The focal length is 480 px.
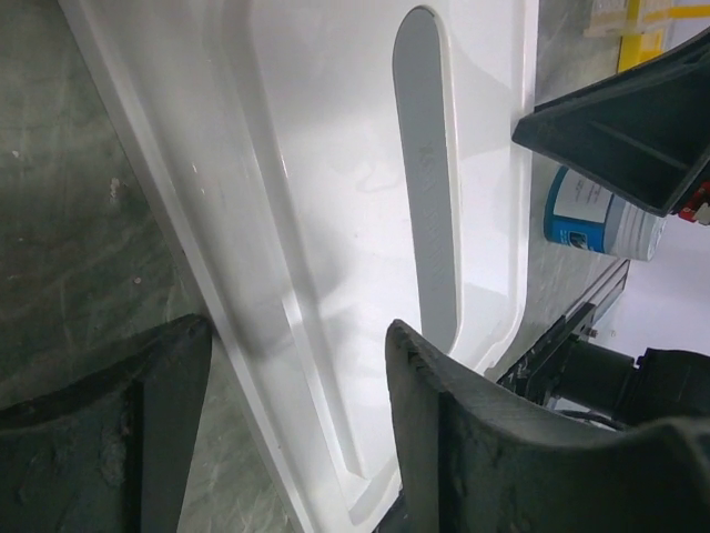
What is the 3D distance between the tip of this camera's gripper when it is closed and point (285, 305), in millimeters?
20

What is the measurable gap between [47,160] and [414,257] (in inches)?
6.15

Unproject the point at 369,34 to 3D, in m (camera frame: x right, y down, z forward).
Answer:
(0.005, -0.081, 0.169)

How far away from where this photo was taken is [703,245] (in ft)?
2.144

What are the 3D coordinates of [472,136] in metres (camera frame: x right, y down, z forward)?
(0.056, -0.063, 0.236)

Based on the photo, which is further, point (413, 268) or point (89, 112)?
point (413, 268)

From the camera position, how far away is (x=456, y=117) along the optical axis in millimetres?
223

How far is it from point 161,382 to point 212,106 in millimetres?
73

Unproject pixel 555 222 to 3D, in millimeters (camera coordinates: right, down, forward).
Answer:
(150, -33, 373)

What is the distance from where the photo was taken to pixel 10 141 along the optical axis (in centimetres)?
9.6

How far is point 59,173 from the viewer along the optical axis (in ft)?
0.345

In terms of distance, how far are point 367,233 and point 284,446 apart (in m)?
0.090

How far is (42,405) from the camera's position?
0.076 m

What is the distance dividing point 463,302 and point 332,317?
10.9 centimetres

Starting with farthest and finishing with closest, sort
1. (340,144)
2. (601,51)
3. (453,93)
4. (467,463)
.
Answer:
(601,51), (453,93), (340,144), (467,463)

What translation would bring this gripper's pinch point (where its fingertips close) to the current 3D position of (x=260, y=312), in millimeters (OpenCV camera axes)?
(-13, -3, 8)

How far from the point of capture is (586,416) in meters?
0.484

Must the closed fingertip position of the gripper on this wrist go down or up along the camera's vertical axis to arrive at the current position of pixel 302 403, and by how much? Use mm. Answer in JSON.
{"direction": "down", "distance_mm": 34}

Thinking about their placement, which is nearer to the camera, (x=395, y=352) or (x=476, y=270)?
(x=395, y=352)

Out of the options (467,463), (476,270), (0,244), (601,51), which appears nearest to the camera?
(467,463)

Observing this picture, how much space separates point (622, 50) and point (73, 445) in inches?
19.17

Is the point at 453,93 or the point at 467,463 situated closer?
the point at 467,463

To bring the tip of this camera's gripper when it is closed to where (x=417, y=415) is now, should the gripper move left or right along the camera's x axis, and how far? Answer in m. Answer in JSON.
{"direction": "right", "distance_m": 0.032}

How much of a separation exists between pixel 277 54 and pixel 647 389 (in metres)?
0.443

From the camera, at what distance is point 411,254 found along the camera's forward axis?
0.221 m

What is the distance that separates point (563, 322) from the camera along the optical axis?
0.506 metres

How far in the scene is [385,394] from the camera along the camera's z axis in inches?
9.13
